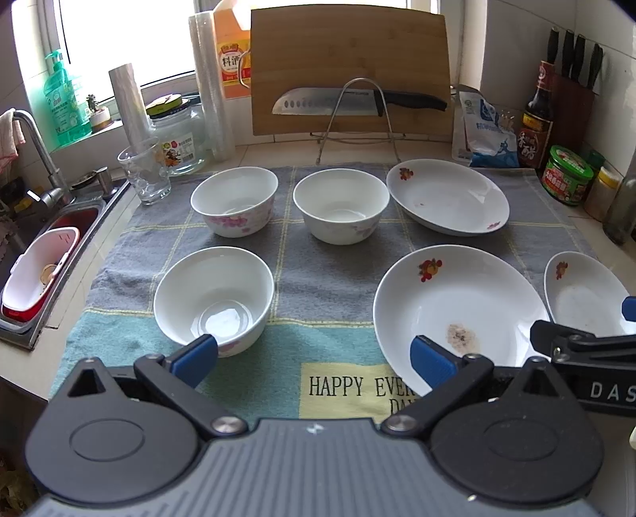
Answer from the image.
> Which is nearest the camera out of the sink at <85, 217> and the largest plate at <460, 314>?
the largest plate
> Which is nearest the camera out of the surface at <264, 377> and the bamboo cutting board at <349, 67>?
the surface at <264, 377>
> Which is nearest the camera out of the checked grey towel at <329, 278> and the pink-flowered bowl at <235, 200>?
the checked grey towel
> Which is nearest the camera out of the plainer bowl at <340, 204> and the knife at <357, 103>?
the plainer bowl
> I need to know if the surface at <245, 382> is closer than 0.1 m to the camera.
no
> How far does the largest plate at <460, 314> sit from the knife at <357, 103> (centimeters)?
37.1 cm
